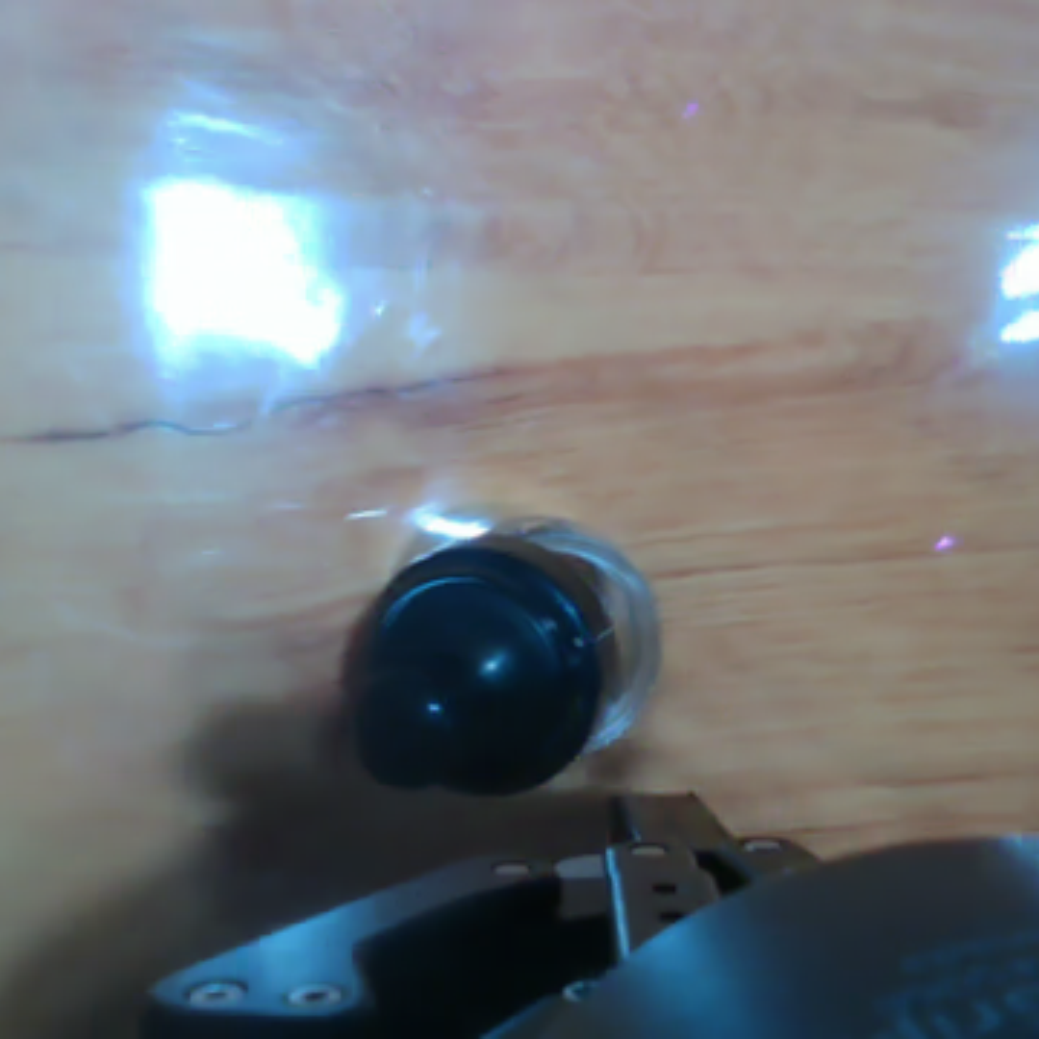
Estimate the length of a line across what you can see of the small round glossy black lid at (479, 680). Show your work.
Actual size ≈ 6.1 cm
Edges: (479, 541), (479, 792)
Apparent size = 792 - 541 = 251 px
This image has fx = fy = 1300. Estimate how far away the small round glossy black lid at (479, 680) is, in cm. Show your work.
Distance from the camera = focal length · actual size / apparent size = 1300 · 6.1 / 251 = 31.6 cm
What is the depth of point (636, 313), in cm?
44.0
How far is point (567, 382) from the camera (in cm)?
43.8
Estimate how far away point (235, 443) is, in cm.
42.3
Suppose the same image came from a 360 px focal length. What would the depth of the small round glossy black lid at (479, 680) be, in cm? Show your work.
Distance from the camera = focal length · actual size / apparent size = 360 · 6.1 / 251 = 8.7 cm
